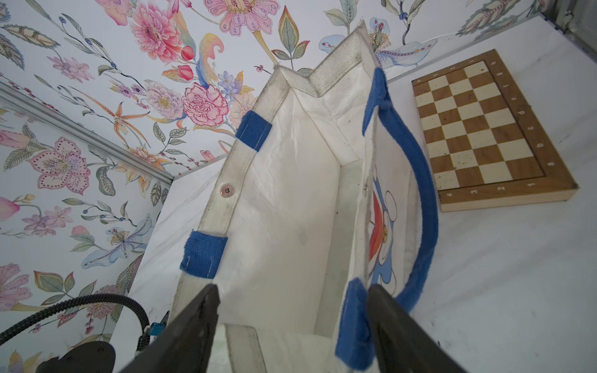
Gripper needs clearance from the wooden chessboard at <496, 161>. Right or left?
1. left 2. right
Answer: 1
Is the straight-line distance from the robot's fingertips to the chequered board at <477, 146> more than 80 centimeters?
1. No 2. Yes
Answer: 1
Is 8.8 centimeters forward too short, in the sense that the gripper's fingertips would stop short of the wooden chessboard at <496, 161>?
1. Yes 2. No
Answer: 1
